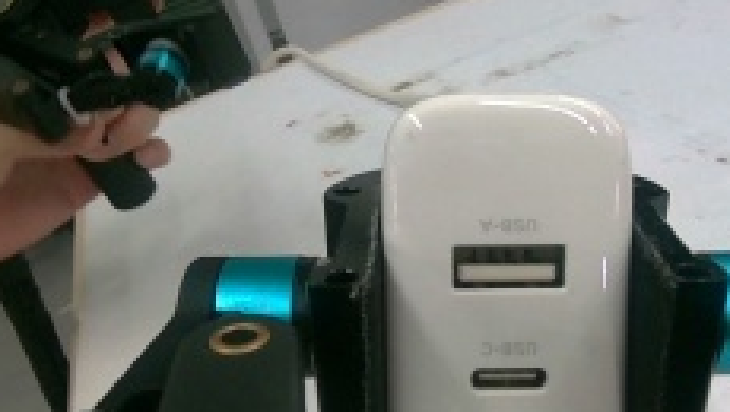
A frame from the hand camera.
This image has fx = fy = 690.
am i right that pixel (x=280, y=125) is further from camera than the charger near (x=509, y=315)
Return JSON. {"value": true}
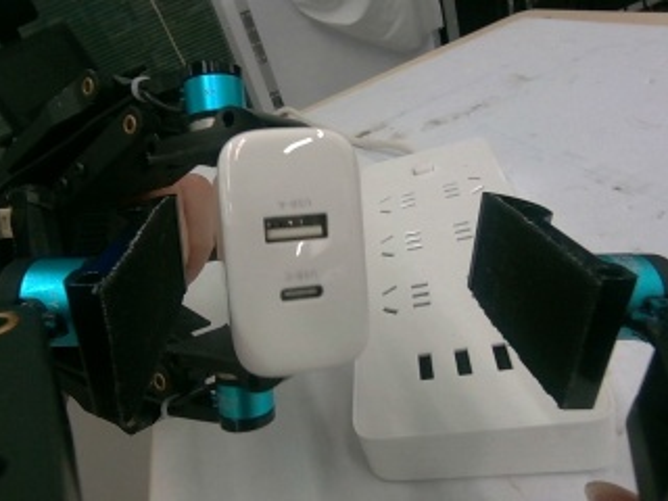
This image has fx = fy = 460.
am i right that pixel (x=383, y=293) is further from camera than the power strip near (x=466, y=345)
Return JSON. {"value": true}
